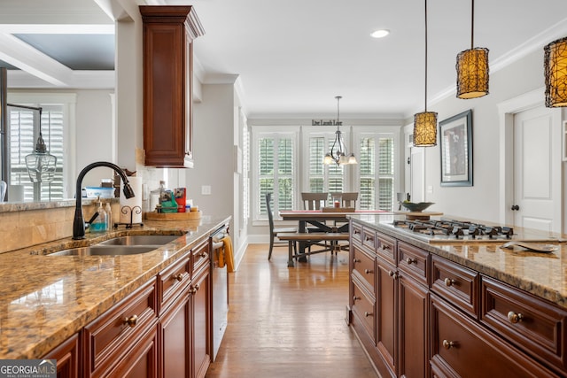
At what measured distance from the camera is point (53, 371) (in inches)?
23.5

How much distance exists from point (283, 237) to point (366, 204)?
3.05 meters

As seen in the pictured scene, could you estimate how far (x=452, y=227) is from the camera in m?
1.91

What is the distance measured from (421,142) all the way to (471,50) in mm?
827

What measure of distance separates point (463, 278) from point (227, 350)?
191cm

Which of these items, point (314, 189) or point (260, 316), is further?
point (314, 189)

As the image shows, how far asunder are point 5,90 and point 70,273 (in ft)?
6.75

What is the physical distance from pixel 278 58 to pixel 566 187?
11.3 ft

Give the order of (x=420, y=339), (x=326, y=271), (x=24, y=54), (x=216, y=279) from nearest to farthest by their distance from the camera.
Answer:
(x=420, y=339), (x=216, y=279), (x=24, y=54), (x=326, y=271)

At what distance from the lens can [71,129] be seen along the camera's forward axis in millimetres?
4707

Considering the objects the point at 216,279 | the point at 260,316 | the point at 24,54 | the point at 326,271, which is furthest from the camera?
the point at 326,271

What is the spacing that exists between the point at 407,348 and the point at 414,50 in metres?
3.48

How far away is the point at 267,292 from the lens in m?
3.92

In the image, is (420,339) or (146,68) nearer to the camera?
(420,339)

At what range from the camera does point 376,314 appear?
227 centimetres

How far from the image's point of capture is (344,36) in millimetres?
3695

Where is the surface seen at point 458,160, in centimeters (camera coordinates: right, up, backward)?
(274, 44, -541)

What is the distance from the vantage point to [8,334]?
589mm

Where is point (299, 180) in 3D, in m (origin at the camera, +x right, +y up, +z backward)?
(0.35, 0.19, -7.42)

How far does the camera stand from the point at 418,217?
8.10 feet

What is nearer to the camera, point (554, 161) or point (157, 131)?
point (157, 131)

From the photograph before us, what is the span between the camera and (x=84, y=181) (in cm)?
450

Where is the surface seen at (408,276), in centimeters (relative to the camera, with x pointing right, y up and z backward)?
(64, -45, -176)
